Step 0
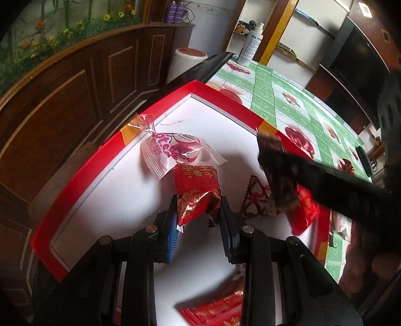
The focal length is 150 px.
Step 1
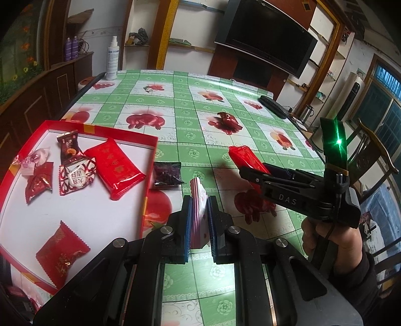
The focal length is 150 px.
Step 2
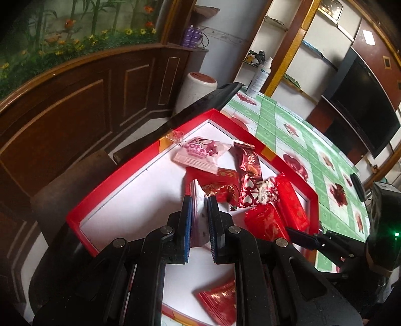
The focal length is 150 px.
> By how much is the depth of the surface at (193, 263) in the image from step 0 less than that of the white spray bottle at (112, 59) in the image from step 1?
28.2 centimeters.
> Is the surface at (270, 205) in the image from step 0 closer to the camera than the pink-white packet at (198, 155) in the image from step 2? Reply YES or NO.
YES.
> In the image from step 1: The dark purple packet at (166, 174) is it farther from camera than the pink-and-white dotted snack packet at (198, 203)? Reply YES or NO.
YES.
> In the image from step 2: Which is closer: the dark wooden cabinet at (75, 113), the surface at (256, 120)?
The surface at (256, 120).
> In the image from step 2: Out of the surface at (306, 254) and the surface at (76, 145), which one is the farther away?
The surface at (76, 145).
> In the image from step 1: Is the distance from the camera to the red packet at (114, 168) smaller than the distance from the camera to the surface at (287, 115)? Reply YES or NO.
YES.
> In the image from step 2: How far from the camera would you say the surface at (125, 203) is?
13.7 centimeters.
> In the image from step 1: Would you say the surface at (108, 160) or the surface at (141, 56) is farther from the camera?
The surface at (141, 56).
